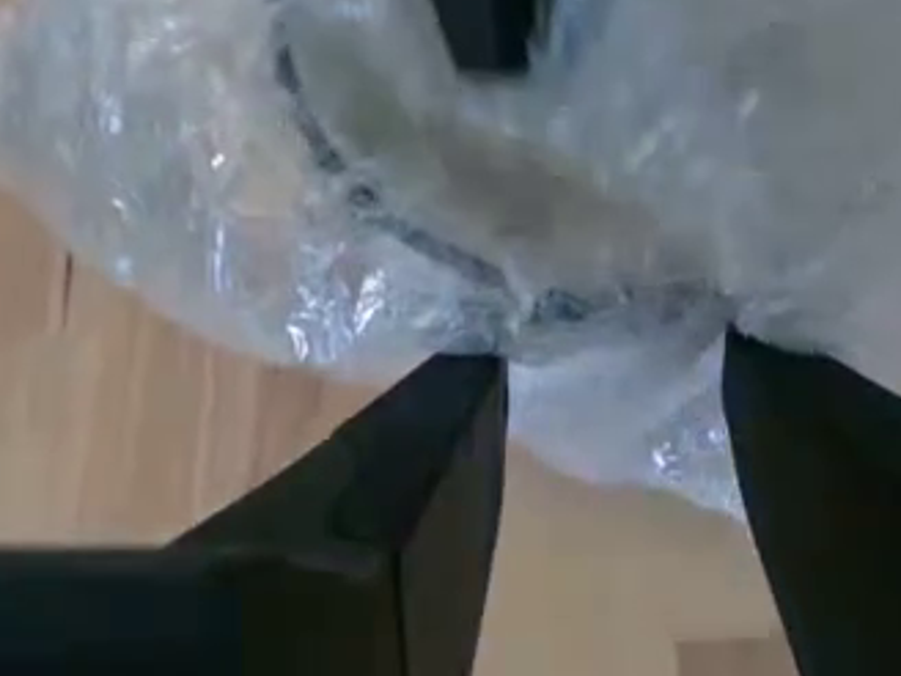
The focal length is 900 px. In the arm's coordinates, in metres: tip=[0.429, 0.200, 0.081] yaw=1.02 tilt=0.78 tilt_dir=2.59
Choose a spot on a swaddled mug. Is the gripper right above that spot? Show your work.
Swaddled mug: pixel (443, 158)
Where the gripper would land: (637, 365)
Offset right in the picture ≈ -0.022 m
Offset up in the picture ≈ 0.018 m
Picture right, in the arm's axes = (cos(yaw), sin(yaw)) = (cos(1.02), sin(1.02)) = (0.523, 0.852)
Picture up, in the arm's axes = (-sin(yaw), cos(yaw)) = (-0.852, 0.523)
Move = offset right × picture right + offset up × picture up = -0.022 × (0.523, 0.852) + 0.018 × (-0.852, 0.523) = (-0.027, -0.009) m
New position = tip + move = (0.429, 0.200) + (-0.027, -0.009) = (0.402, 0.191) m
Length of the move = √((-0.027)² + (-0.009)²) = 0.028 m
Lined up (within 0.02 m)? 0.028 ≥ 0.02, so no
